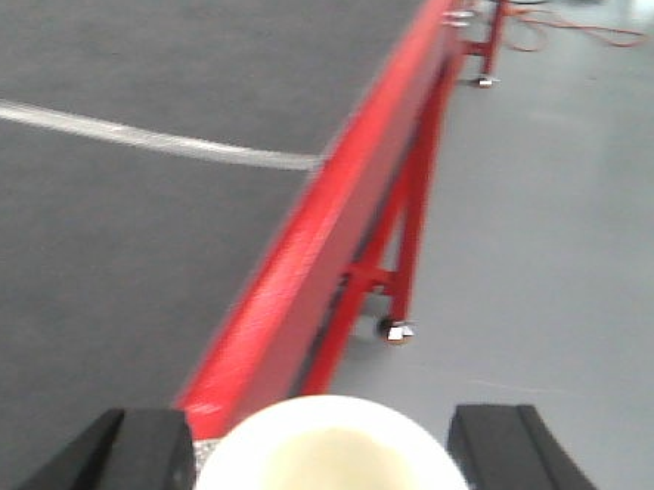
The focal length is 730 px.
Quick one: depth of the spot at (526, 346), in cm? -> 213.1cm
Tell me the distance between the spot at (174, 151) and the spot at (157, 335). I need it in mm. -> 264mm
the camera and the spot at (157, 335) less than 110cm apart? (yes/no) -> yes
